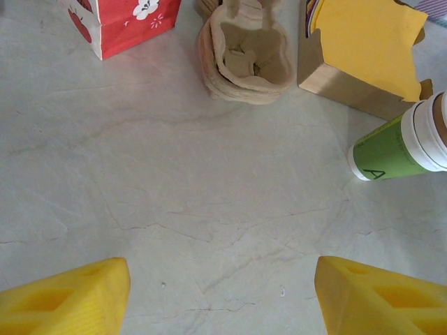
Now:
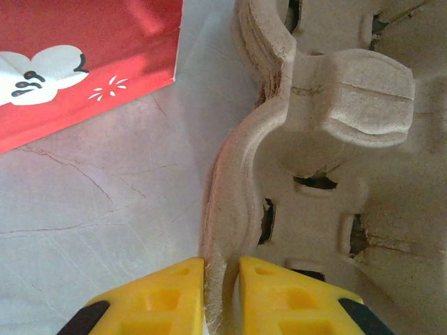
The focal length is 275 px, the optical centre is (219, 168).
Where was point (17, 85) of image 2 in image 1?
[144, 5]
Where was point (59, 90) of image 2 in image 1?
[148, 14]
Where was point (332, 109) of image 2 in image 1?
[235, 9]
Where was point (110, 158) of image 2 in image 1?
[156, 56]
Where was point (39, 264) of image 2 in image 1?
[138, 96]
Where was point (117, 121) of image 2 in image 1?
[155, 42]
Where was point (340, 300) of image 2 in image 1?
on the gripper
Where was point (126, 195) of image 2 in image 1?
[166, 70]
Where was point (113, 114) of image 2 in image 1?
[153, 40]
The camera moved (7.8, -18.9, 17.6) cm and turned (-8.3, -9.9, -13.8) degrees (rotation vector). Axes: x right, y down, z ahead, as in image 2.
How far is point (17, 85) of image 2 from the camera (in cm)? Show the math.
In image 1: (144, 5)
Lens distortion: small
Corrected for the turn = (144, 5) rotated by (8.3, 9.9, 13.8) degrees = (237, -59)
Disparity in x = 237 - 17 = 220 px
Pixels from centre = 237 - 219 = 18 px
Depth = (focal length * move right - pixels from centre * move ahead) / disparity = (275 * 7.8 - 18 * 17.6) / 220 = (2145 - 316.8) / 220 = 1828.2 / 220 = 8.3 cm
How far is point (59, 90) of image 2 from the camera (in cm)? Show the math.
In image 1: (148, 14)
Lens distortion: small
Corrected for the turn = (148, 14) rotated by (8.3, 9.9, 13.8) degrees = (239, -48)
Disparity in x = 239 - 59 = 180 px
Pixels from centre = 239 - 219 = 20 px
Depth = (focal length * move right - pixels from centre * move ahead) / disparity = (275 * 7.8 - 20 * 17.6) / 180 = (2145 - 352) / 180 = 1793 / 180 = 10.0 cm
